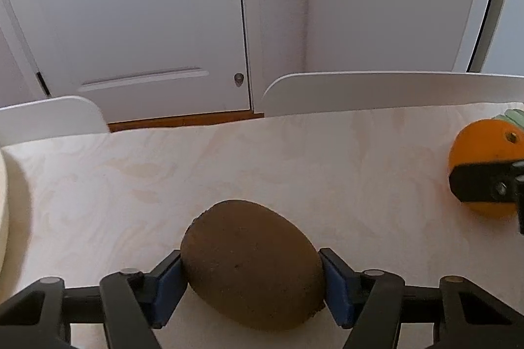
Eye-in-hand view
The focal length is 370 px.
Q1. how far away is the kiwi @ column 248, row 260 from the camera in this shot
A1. Close to 128 millimetres.

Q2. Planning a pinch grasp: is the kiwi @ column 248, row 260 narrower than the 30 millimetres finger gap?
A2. No.

